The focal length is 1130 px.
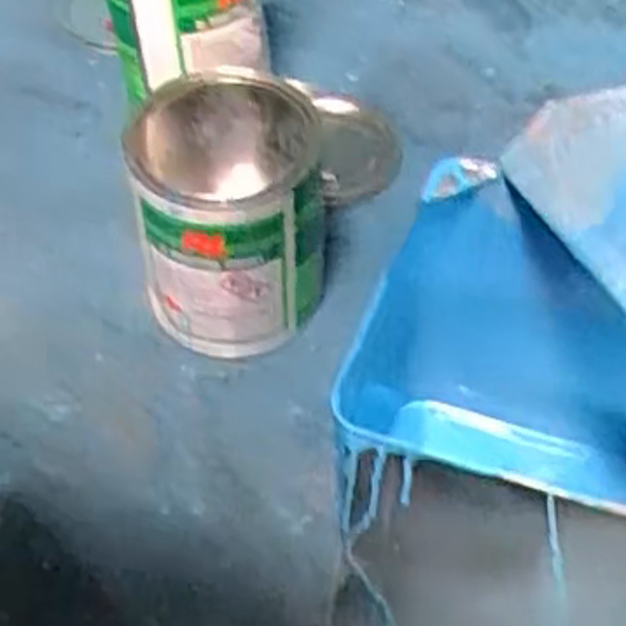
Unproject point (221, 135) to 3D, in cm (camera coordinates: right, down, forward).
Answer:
(-8.3, -16.0, 102.3)

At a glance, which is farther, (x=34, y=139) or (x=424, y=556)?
(x=34, y=139)

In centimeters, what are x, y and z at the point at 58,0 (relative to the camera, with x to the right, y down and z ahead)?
(-28.8, -35.2, 128.1)

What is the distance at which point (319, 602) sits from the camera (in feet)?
2.850

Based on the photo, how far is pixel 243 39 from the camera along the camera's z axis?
3.641ft

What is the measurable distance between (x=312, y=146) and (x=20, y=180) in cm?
32.2

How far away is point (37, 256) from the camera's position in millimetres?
1127

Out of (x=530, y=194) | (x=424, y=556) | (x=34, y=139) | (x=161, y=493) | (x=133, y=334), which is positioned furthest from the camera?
(x=34, y=139)

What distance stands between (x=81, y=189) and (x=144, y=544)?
394 millimetres

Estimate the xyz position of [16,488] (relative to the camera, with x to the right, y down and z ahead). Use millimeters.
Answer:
(-252, 149, 948)

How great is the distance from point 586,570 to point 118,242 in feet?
1.776

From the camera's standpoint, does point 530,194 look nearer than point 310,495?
Yes

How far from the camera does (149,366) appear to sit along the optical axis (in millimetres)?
1014

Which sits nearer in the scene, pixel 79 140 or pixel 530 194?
pixel 530 194

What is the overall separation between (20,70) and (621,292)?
84.1 centimetres

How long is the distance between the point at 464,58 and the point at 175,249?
1.929 feet

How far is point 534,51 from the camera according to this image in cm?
135.8

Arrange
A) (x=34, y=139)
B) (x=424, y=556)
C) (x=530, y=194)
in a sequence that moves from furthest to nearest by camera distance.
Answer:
(x=34, y=139), (x=424, y=556), (x=530, y=194)

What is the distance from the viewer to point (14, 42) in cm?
130.7

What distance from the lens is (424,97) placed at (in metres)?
1.370

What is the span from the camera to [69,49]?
1.295 m

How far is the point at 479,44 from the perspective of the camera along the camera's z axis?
1.371 metres

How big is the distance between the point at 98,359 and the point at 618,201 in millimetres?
512
